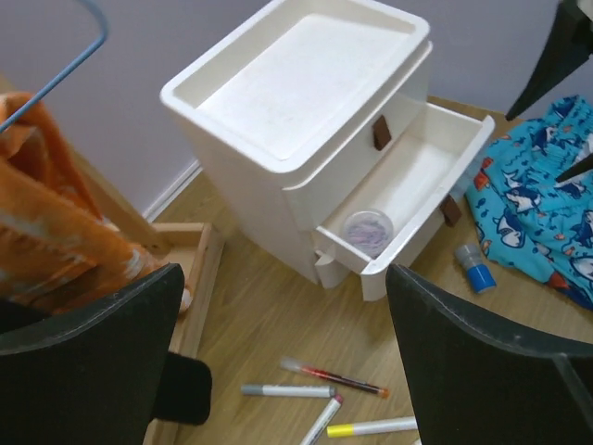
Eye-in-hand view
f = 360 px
Is the spot at (414, 121) nearer to the camera than the spot at (395, 292), or the other way round? Reply in plain English.
Answer:
It looks like the spot at (395, 292) is nearer.
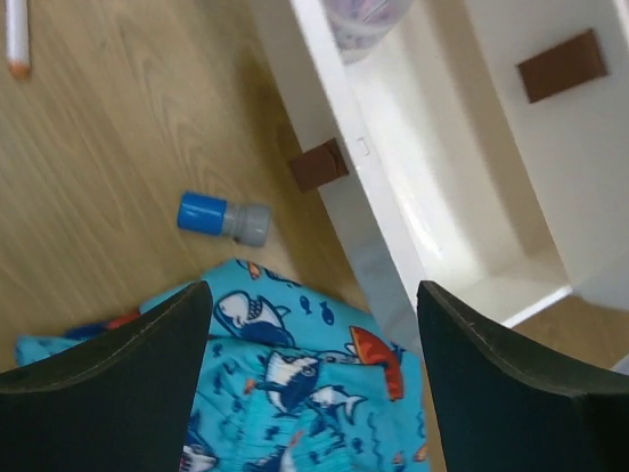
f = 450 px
Is the spot at (37, 195) nearer to the camera than the spot at (108, 455), or the other way round? Reply in plain English.
Answer:
It looks like the spot at (108, 455) is nearer.
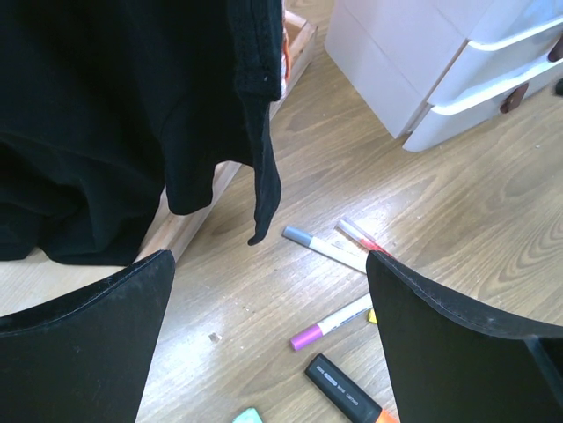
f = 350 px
Is the spot at (500, 315) nearer to the camera than the spot at (75, 161), or the other way round? Reply in plain English.
Answer:
It looks like the spot at (500, 315) is nearer.
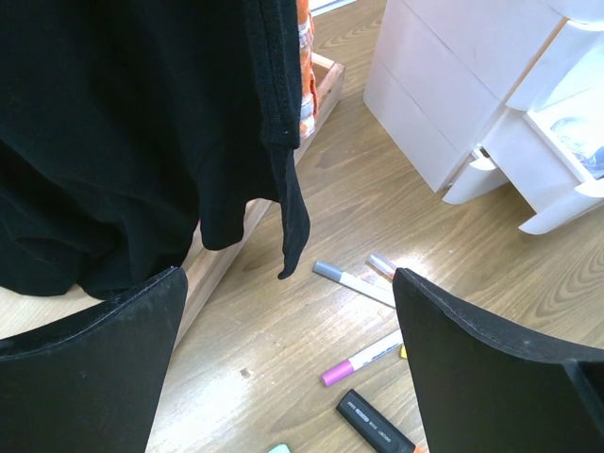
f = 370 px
Is the spot at (504, 219) nearer to the camera than the spot at (236, 211), or the other way round? Reply in plain English.
Answer:
It looks like the spot at (236, 211) is nearer.
